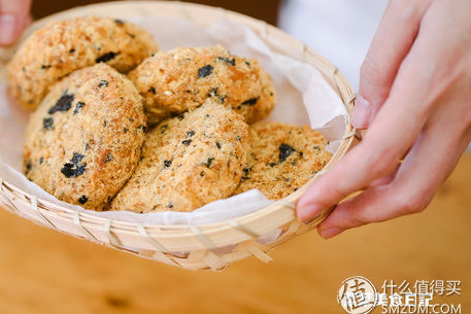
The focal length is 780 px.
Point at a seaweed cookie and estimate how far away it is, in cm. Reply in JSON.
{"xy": [74, 54], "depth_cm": 51.3}
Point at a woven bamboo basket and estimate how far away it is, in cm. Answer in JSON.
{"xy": [137, 235], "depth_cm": 41.8}
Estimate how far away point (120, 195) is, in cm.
47.5
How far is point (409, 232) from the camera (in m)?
0.57
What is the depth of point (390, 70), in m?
0.42
